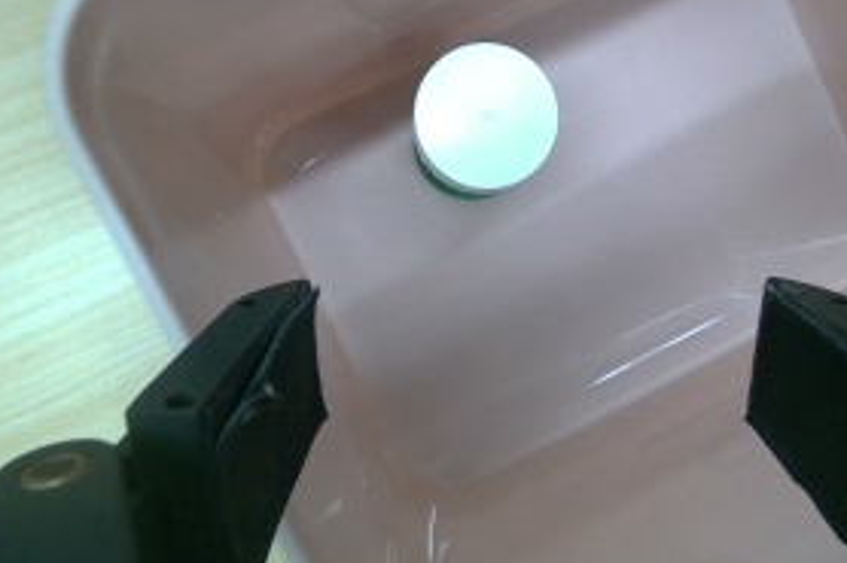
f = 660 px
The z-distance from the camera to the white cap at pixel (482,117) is 180 millimetres.
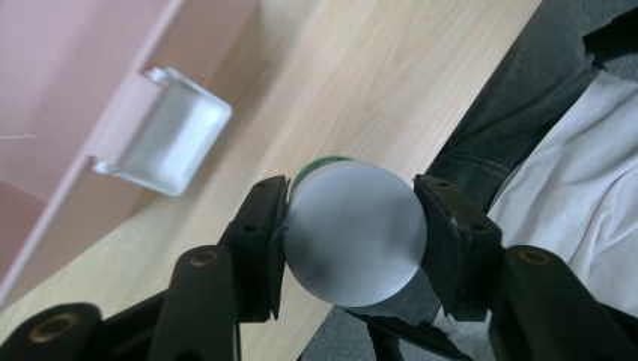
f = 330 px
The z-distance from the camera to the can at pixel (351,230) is 90 millimetres.
